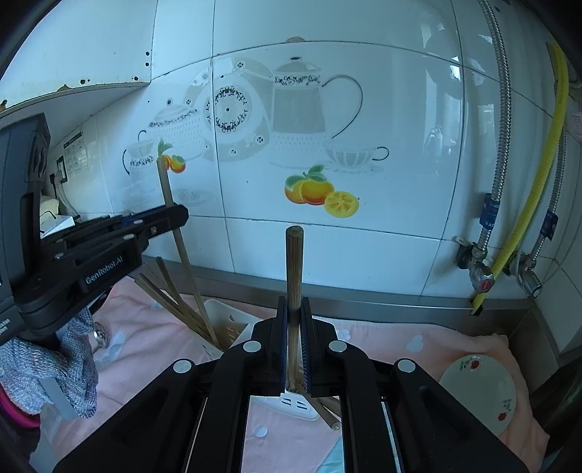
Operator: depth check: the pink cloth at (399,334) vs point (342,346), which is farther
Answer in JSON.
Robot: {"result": "pink cloth at (399,334)"}
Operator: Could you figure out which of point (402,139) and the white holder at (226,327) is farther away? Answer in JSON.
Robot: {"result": "white holder at (226,327)"}
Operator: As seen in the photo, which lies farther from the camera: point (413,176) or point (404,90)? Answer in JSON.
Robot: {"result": "point (413,176)"}
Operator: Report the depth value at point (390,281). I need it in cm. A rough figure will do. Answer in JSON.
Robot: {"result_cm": 33}
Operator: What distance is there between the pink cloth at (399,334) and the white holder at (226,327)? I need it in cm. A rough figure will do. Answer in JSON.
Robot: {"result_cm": 29}
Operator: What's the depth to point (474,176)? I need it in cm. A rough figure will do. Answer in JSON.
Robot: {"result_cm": 21}
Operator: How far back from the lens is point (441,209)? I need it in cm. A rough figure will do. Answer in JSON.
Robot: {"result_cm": 25}
